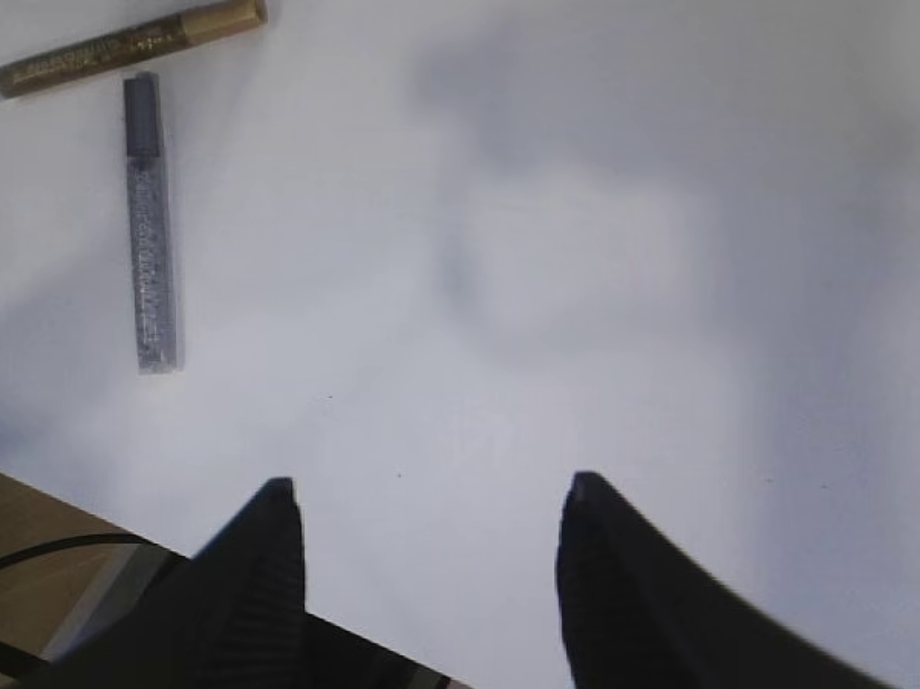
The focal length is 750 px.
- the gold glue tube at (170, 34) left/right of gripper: left
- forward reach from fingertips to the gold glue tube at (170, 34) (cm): 25.1
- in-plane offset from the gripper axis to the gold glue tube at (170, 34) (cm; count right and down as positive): (-10.4, -5.8)
